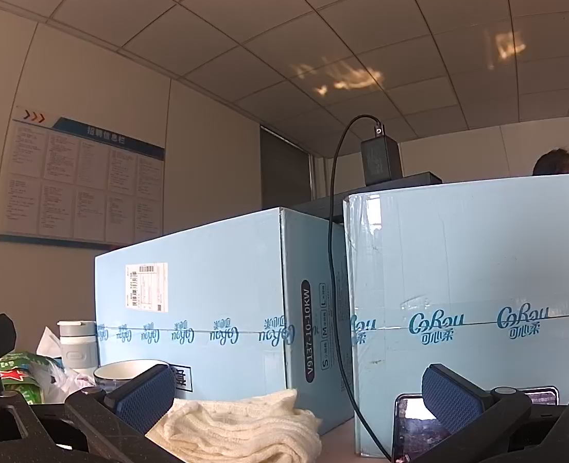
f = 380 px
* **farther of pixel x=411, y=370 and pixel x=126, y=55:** pixel x=126, y=55
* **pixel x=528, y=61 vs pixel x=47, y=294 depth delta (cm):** 61
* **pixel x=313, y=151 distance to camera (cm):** 425
